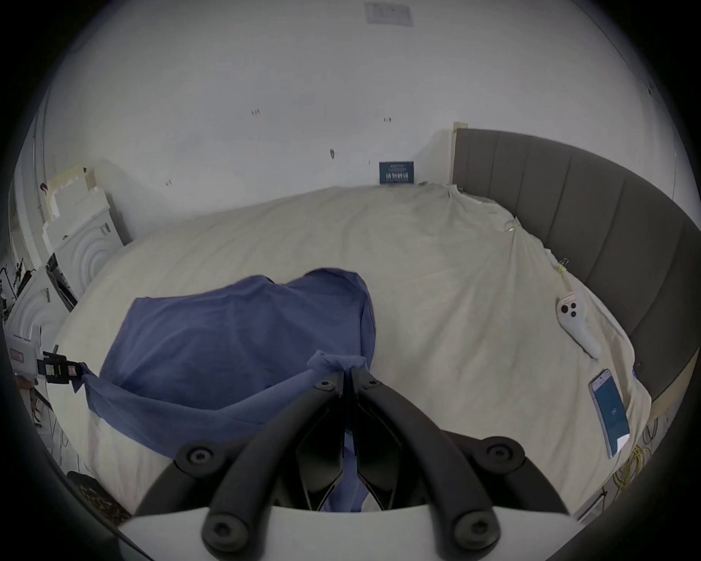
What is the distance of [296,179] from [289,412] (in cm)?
105.2

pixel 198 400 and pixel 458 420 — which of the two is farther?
pixel 198 400

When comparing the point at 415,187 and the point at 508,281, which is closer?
the point at 508,281

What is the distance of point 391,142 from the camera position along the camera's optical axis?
2.756ft

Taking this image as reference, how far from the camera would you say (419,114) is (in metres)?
0.746

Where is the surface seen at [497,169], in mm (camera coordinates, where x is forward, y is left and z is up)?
(517, -490, 375)

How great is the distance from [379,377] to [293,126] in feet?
3.386

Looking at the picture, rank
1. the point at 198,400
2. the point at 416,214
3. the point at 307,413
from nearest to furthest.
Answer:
the point at 307,413 < the point at 198,400 < the point at 416,214

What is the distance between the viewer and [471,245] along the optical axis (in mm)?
416

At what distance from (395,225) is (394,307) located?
28.6 cm

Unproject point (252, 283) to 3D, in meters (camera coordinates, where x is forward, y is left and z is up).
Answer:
(0.342, 0.176, -0.004)

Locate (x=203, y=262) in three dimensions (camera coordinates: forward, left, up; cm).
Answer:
(47.9, 40.9, 5.2)

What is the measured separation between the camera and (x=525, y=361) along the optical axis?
208 millimetres

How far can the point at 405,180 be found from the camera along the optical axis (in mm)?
957

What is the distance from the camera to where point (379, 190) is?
814mm

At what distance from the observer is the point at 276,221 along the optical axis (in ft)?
2.084

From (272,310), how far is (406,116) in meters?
1.013

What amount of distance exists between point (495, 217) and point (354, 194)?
533mm

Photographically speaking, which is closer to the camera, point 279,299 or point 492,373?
point 492,373

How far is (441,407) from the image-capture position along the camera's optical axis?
0.633 feet

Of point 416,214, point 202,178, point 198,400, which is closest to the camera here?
point 198,400

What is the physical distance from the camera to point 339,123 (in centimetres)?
77.6

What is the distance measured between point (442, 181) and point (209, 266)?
3.629 feet
